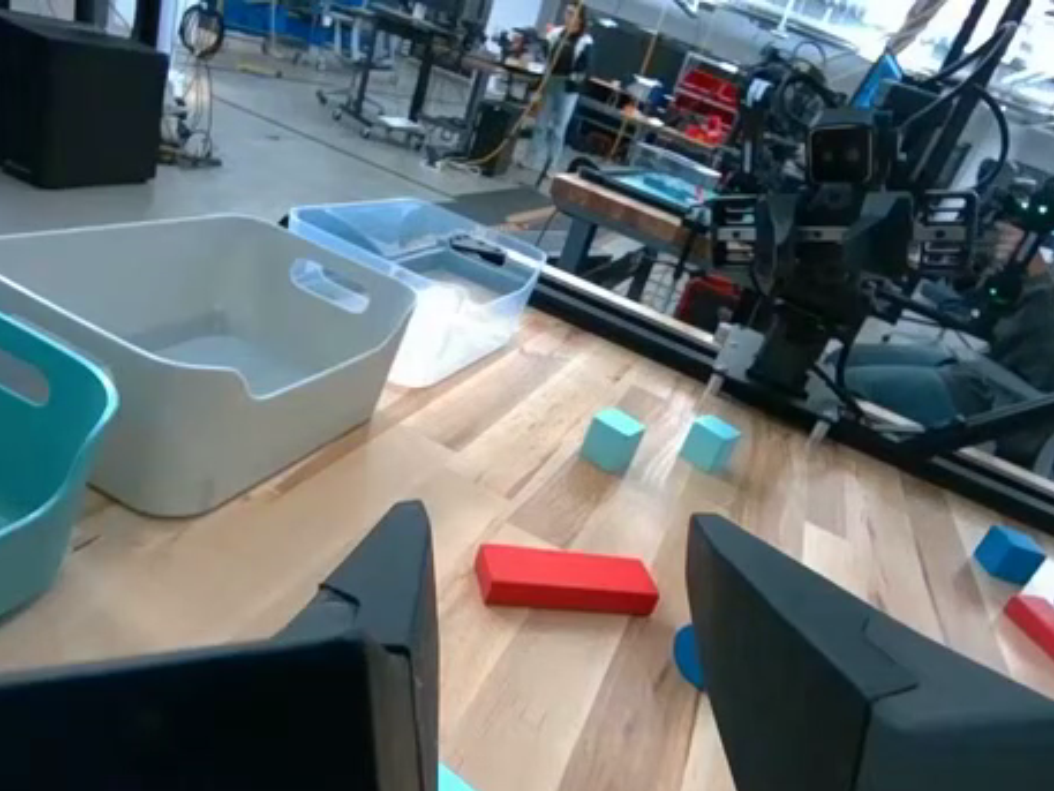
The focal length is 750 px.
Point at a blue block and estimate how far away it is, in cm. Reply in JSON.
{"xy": [610, 446], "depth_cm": 49.7}
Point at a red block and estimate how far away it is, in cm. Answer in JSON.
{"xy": [533, 577], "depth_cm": 35.1}
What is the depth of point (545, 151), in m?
4.004
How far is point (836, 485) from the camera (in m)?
0.612
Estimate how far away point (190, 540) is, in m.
0.315
